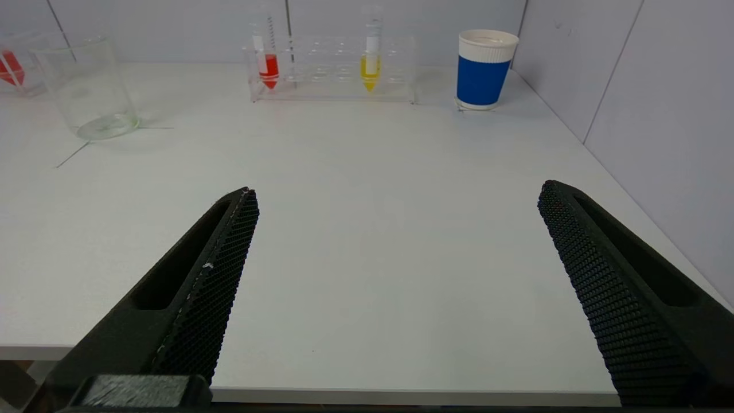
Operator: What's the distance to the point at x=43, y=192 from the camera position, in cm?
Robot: ~35.8 cm
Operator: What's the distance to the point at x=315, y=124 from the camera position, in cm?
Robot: ~47.9 cm
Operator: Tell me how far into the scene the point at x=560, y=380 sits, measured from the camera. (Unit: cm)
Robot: ~21.7 cm
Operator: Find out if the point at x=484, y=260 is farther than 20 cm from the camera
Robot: yes
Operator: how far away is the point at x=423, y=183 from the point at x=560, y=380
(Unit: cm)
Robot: ~21.4 cm
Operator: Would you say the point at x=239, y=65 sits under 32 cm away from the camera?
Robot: no
